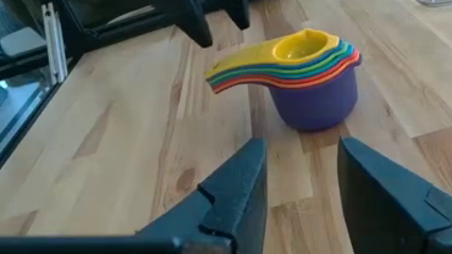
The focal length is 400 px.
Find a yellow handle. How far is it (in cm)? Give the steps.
Position in the image: (292, 49)
Opposite edges: (205, 76), (335, 36)
Span in the image = √((335 − 205)² + (76 − 36)²) = 136 px
Real span ≈ 12.9 cm
Depth = focal length × real span ÷ span in the image = 400 × 12.9 ÷ 136 = 37.9 cm
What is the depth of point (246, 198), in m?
0.069
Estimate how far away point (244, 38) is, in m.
0.593
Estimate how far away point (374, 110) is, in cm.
36.7
